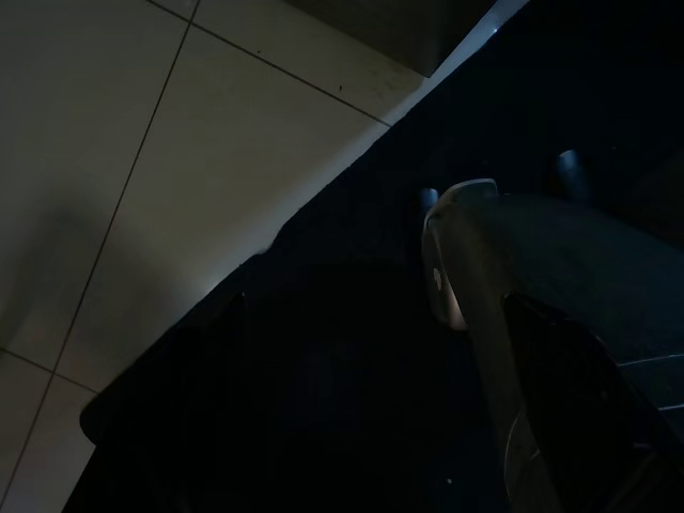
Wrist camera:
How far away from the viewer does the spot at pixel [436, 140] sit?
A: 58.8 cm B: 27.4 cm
A

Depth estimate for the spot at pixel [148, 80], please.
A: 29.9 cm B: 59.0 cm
B

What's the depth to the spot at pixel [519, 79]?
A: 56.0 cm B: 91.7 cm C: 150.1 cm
A

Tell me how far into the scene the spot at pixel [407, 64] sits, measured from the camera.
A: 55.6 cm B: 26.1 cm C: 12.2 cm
A

